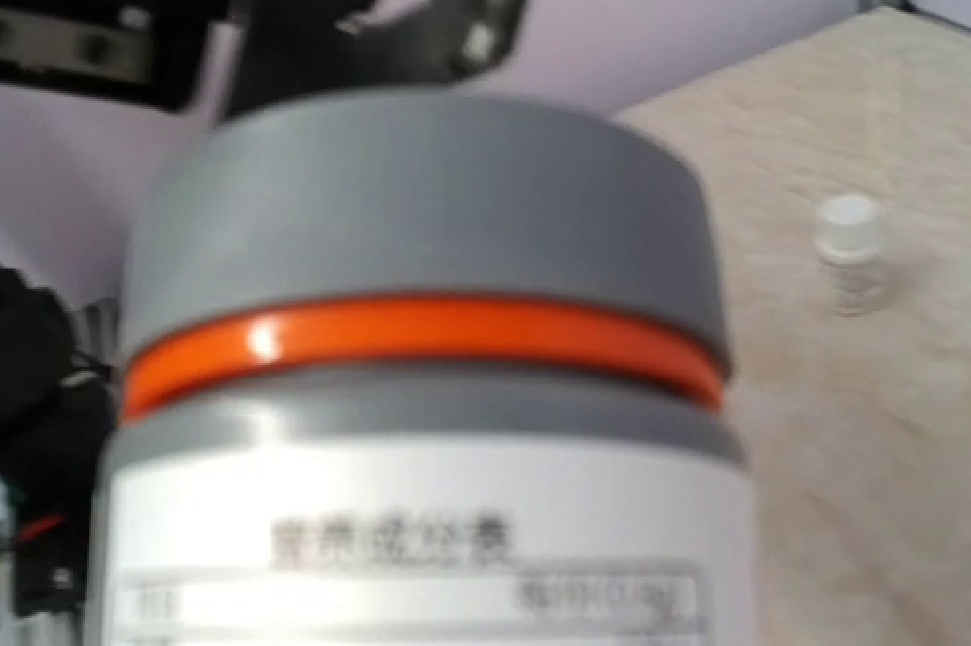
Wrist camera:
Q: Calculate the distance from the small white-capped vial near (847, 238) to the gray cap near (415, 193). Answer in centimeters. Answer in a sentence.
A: The estimated distance from the gray cap near (415, 193) to the small white-capped vial near (847, 238) is 49.3 cm.
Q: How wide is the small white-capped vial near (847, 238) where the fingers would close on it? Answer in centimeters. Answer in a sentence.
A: For the small white-capped vial near (847, 238), the width is 3.3 cm.
